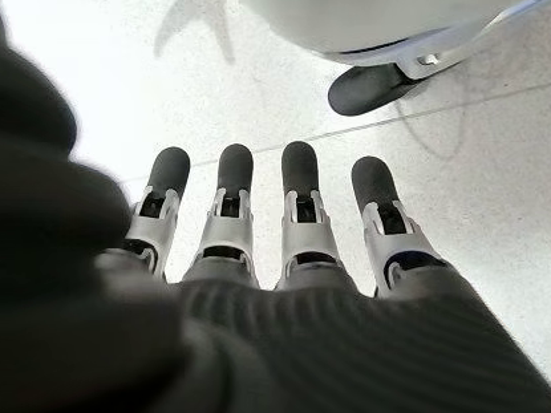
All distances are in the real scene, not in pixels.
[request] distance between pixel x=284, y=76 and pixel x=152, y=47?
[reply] 22.0cm
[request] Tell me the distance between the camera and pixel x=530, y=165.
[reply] 50.9cm
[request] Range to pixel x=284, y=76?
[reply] 55.8cm
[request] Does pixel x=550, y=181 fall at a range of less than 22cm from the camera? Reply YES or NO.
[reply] NO
